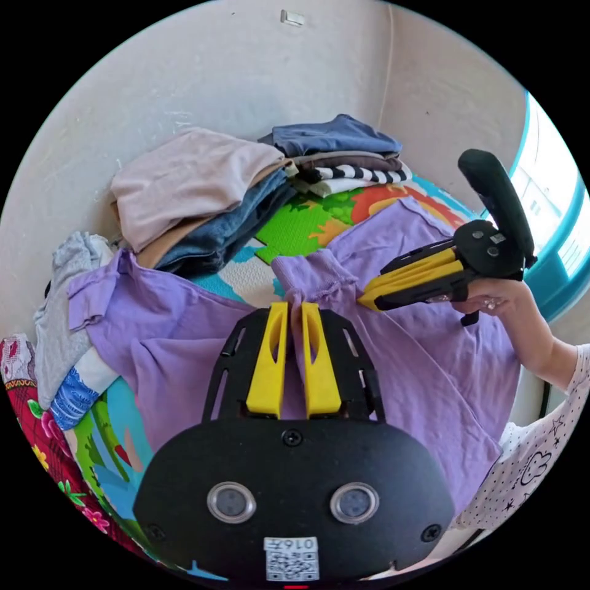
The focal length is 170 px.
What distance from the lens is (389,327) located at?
257mm

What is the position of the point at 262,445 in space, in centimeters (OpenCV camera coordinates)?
(-1.1, 4.6, 4.3)

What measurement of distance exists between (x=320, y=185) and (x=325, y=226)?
5.60 inches

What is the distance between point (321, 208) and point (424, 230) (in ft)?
0.969

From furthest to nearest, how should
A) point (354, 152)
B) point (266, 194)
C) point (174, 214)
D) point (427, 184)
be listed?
point (427, 184)
point (354, 152)
point (266, 194)
point (174, 214)

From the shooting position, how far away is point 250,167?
0.910 ft

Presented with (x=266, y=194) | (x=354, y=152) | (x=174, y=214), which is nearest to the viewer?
(x=174, y=214)

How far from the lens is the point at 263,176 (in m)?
0.302

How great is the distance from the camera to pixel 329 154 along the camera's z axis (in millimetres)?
388

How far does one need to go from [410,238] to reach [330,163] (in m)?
0.303

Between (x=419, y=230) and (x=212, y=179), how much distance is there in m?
0.501

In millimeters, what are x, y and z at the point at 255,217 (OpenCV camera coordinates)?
(-94, -192, 365)

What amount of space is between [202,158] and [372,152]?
1.753 ft

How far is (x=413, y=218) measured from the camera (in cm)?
39.1

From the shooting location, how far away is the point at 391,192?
0.488 metres

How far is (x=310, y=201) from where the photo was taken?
453mm

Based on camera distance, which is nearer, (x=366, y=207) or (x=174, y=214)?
(x=174, y=214)

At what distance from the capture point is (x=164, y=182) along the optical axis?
0.254 meters

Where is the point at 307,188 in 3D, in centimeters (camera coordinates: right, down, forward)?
(3.3, -32.9, 44.3)

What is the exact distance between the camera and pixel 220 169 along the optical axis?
0.248 metres

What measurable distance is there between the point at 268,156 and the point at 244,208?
0.431 feet

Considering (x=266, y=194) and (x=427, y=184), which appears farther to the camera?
(x=427, y=184)

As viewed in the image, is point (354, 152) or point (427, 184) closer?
point (354, 152)
